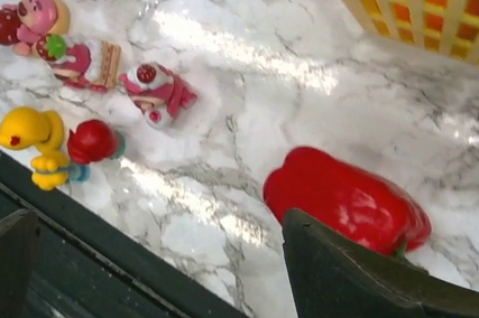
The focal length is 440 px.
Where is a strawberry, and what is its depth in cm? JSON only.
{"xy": [1, 25], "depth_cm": 37.0}
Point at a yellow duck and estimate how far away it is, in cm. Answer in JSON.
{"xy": [27, 128], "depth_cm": 36.2}
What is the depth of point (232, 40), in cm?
33.7
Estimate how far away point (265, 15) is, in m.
0.327
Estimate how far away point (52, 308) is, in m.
0.406
